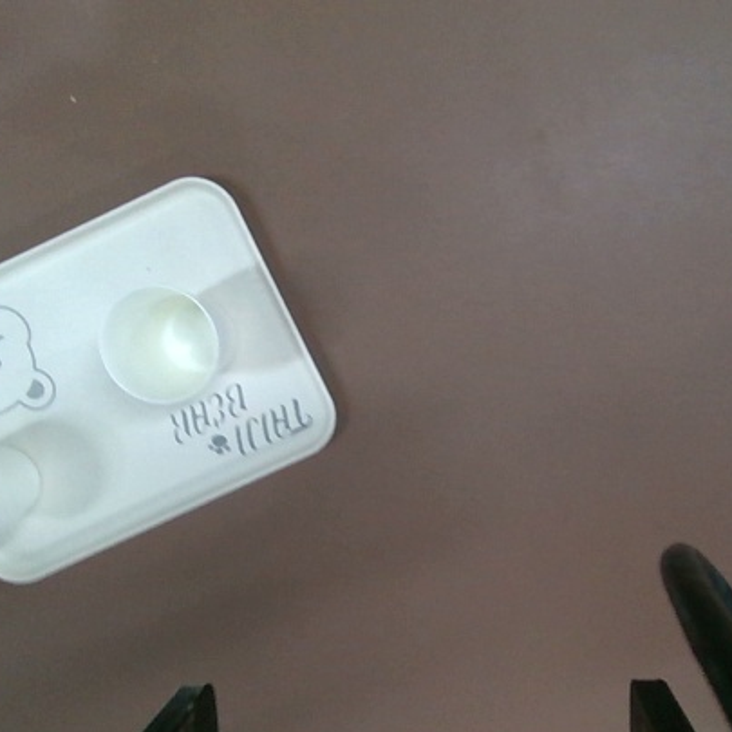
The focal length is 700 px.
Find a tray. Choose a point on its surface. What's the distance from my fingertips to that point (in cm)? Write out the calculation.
Where the fingertips would meet: pixel (422, 691), depth ≈ 16.4 cm
Tray: pixel (196, 478), depth ≈ 54.8 cm
Forward = object depth - fingertip depth = 54.8 - 16.4 = 38.4 cm
Right of the fingertips ≈ -20.3 cm
Down from the fingertips ≈ -2.7 cm
Straight-line distance = √(forward² + right² + down²) = √(38.4² + (-20.3)² + (-2.7)²) = 43.5 cm
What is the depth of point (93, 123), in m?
0.50
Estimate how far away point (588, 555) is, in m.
0.58
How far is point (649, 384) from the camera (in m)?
0.55
